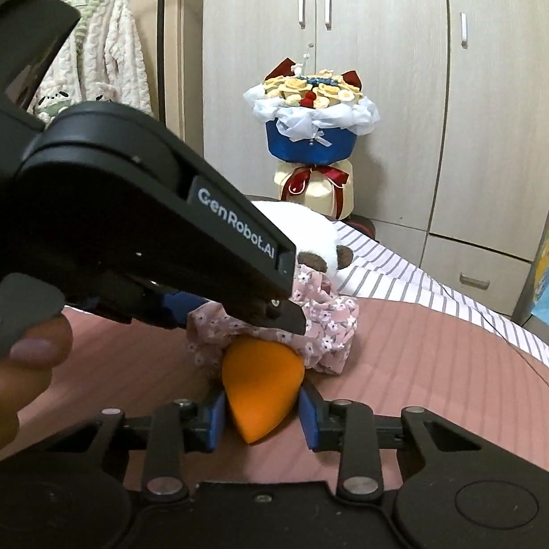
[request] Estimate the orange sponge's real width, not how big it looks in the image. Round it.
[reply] roughly 3 cm
